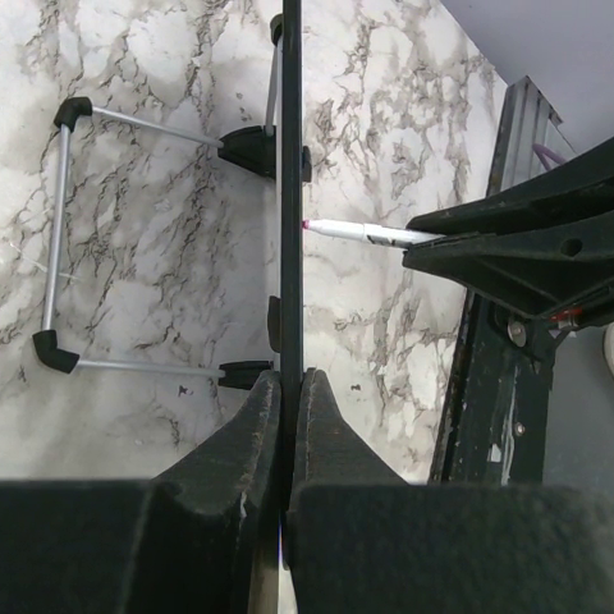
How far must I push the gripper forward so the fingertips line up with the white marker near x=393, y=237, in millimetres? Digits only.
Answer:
128
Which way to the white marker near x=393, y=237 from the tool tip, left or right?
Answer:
right
